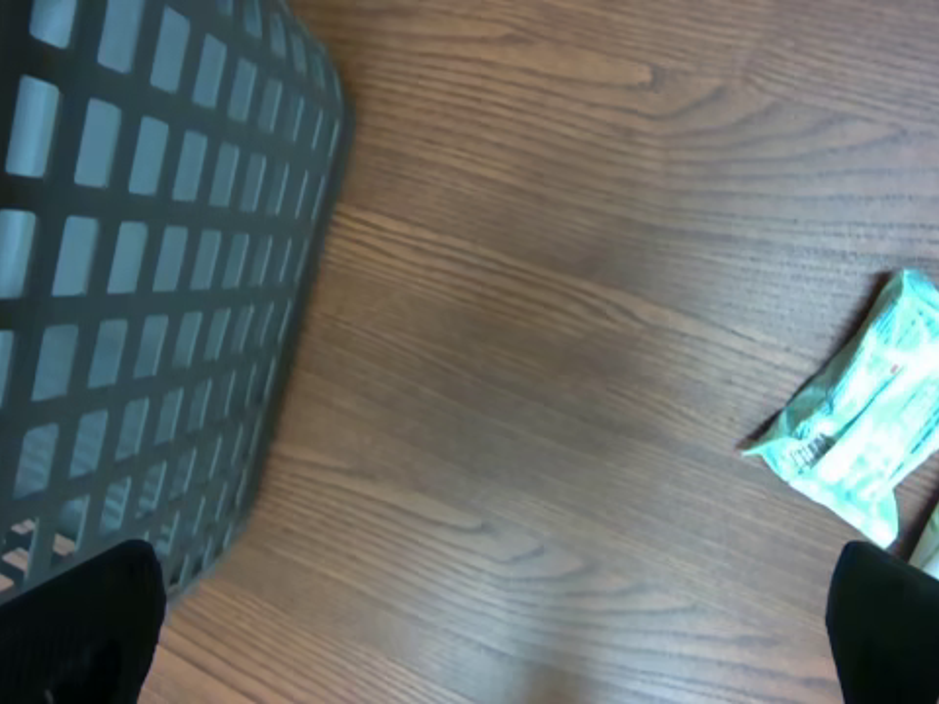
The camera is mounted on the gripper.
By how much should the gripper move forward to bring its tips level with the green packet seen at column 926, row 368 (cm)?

20.5 centimeters

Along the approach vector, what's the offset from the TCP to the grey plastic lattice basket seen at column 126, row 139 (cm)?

14.1 centimeters

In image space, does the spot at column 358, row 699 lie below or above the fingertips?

Below

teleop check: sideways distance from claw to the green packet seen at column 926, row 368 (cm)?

Right: 21.8 centimeters

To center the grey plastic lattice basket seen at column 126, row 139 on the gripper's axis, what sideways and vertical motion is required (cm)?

Left: 11.5 centimeters and up: 4.5 centimeters

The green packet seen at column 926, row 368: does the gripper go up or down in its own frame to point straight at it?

Down

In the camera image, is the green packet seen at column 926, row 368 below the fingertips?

No

